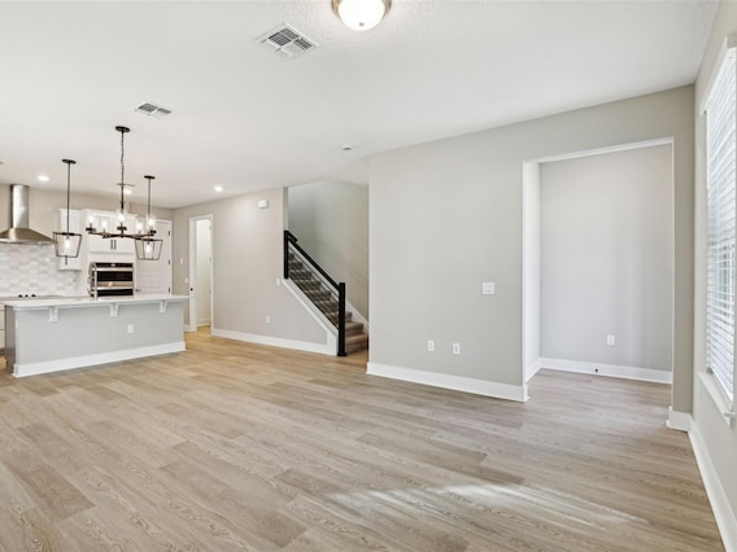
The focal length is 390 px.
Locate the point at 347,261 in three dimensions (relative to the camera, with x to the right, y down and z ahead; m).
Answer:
(-0.44, -0.30, 7.81)

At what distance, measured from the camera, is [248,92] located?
3.27 m

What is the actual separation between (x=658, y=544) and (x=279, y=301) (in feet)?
19.6

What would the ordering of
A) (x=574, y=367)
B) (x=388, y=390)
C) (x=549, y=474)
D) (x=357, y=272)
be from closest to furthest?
(x=549, y=474) < (x=388, y=390) < (x=574, y=367) < (x=357, y=272)

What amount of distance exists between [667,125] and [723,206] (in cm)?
131

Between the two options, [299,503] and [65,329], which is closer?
[299,503]

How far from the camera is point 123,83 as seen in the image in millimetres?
3079

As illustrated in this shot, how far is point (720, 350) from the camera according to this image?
7.87ft

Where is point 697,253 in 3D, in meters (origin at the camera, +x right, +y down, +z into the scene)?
(2.56, -0.18, 3.07)

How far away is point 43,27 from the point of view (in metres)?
2.37

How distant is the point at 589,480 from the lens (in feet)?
8.24

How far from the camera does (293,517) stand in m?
2.11

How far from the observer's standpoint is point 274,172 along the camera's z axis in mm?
5998

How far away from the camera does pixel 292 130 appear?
13.7ft

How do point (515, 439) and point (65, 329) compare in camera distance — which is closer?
point (515, 439)

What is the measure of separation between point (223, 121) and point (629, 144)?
3809 millimetres

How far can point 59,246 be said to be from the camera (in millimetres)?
6703

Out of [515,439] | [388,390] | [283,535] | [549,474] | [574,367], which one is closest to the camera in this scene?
[283,535]

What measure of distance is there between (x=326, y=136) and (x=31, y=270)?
6.24m

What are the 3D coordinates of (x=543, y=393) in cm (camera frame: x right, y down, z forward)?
(190, 128, 427)

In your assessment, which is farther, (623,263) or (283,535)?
(623,263)

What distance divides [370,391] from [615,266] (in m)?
3.42

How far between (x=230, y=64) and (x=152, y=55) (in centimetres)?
52
